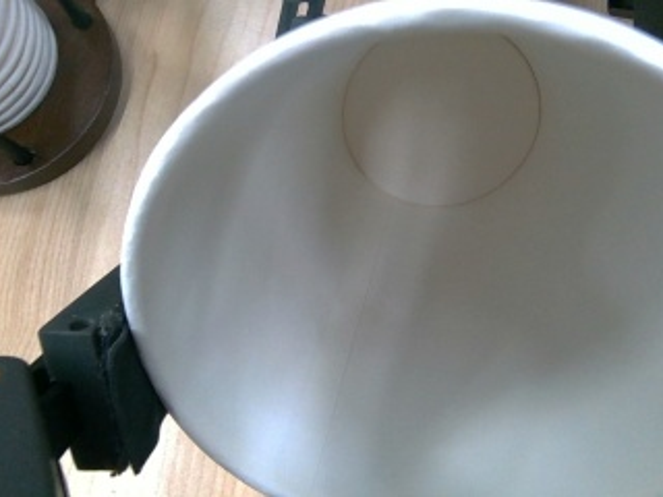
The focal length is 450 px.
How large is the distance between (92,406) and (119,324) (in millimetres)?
11

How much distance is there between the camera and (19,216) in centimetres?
19.6

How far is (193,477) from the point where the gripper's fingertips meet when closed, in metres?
0.133

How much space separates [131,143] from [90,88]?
0.027 m

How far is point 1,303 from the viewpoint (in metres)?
0.190

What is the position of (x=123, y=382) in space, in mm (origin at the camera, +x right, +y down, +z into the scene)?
(-28, 18, 61)

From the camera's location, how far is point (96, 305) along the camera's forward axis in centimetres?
6.2

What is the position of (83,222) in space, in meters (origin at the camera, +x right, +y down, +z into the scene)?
(-0.105, -0.011, 0.197)

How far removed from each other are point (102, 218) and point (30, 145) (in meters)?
0.039

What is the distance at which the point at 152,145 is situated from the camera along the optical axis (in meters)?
0.203

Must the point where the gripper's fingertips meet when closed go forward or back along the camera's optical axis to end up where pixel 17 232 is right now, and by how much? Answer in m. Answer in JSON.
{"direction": "forward", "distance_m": 0.084}

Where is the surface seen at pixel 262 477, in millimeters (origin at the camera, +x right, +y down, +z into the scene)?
(-11, 36, 71)

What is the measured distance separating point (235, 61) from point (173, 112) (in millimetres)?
38

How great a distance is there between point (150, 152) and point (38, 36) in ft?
0.190

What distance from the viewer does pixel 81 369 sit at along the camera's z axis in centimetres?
5.8

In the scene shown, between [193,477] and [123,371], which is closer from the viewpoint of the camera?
[123,371]

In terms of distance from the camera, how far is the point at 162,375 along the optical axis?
65mm

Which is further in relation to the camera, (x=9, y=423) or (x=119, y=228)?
(x=119, y=228)

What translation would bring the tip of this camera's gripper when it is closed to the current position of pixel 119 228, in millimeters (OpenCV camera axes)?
(-106, -10, 86)

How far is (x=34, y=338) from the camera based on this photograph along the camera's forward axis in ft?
0.615

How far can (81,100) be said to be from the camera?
194 mm

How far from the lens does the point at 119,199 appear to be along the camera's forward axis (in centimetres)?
19.9

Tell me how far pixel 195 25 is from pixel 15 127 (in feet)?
0.292

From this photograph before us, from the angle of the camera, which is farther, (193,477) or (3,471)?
(193,477)
